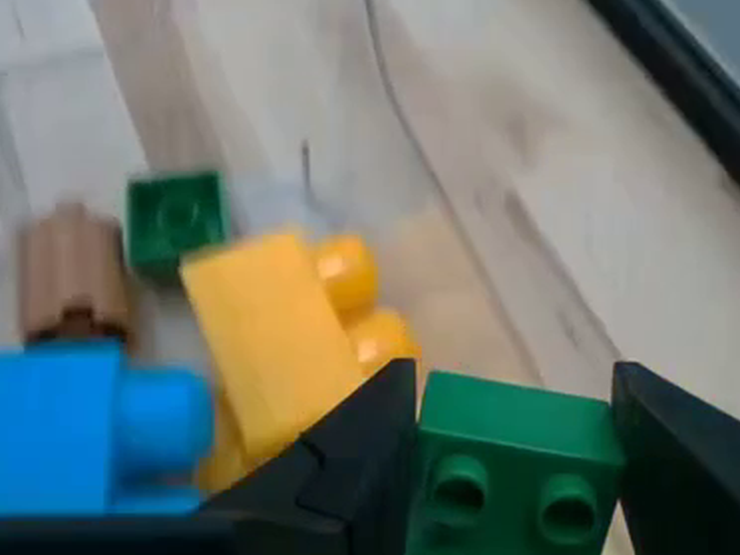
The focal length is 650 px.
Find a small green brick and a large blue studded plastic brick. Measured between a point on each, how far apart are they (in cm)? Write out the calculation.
Small green brick: at (178, 211), depth ≈ 21.8 cm
Large blue studded plastic brick: at (66, 432), depth ≈ 14.9 cm
Offset across the image ≈ 5.8 cm
Depth offset = 21.8 − 14.9 = 6.9 cm
Distance = √(offset across the image² + depth offset²) = √(5.8² + 6.9²) = 9.0 cm
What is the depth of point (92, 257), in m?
0.203
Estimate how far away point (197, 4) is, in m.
0.303
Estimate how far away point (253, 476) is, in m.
0.067
